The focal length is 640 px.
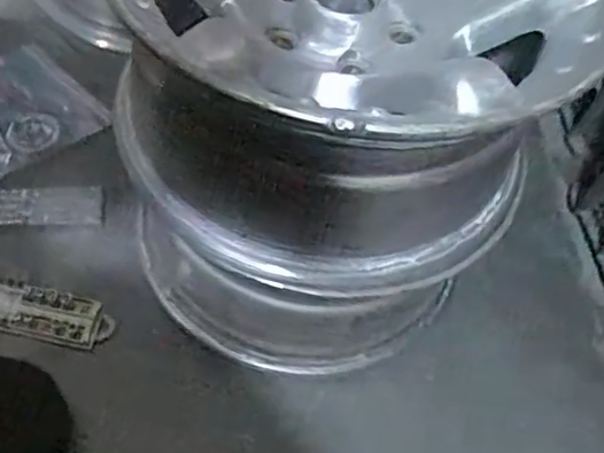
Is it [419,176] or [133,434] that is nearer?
[419,176]

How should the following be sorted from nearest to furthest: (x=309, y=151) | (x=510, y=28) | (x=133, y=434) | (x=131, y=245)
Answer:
(x=309, y=151)
(x=510, y=28)
(x=133, y=434)
(x=131, y=245)

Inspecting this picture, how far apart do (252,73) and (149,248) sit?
13.00 inches

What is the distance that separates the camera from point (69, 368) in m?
0.67

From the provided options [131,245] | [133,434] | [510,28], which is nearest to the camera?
[510,28]

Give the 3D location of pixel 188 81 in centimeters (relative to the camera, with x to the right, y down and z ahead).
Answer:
(-7.4, -9.4, 41.1)

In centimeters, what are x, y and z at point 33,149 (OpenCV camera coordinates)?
(-34.8, -9.9, 79.7)

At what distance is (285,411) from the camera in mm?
683

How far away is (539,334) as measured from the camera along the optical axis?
0.77 metres

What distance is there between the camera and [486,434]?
724 millimetres

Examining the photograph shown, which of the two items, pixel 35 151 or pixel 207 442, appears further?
pixel 35 151

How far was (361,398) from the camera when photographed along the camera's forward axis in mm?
707

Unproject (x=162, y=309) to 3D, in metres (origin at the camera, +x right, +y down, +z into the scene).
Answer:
(-0.158, 0.093, 0.711)

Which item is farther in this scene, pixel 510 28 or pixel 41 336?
pixel 41 336

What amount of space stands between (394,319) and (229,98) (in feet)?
1.29

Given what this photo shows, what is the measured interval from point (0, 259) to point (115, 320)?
147 millimetres

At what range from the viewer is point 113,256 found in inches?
28.70

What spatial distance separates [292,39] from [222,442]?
16.03 inches

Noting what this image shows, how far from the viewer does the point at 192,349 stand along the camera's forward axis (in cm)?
70.1

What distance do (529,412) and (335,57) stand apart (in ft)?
1.47

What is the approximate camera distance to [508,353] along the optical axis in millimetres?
764

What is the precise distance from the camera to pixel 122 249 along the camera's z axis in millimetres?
733

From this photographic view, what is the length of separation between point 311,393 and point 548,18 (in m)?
0.42
